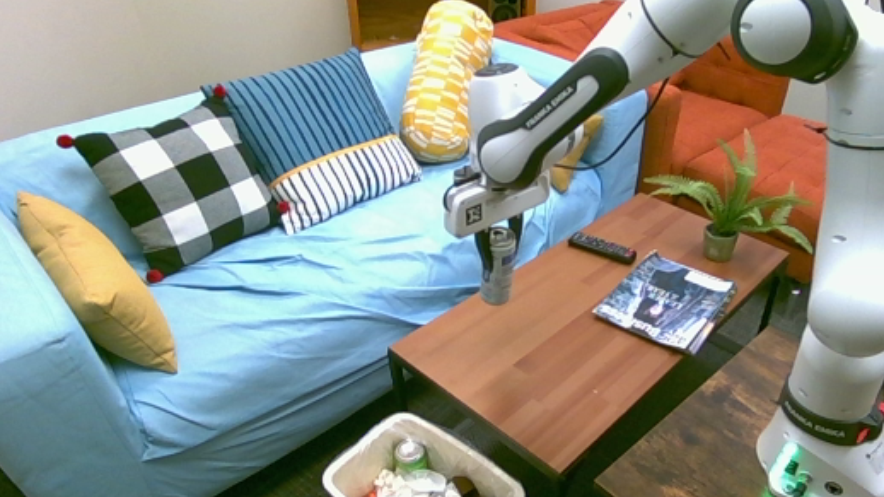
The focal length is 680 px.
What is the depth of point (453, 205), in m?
1.065
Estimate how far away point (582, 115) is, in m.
0.840
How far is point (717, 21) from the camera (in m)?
0.756
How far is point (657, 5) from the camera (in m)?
0.770
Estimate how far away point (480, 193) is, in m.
1.072
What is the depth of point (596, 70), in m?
0.807
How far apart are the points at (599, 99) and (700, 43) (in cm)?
13.0
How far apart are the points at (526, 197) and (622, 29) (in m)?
0.395
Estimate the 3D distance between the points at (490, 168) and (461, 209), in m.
0.151
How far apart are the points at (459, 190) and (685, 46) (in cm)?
41.8
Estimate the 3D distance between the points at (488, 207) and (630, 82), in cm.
35.9
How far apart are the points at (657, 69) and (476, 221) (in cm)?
40.3
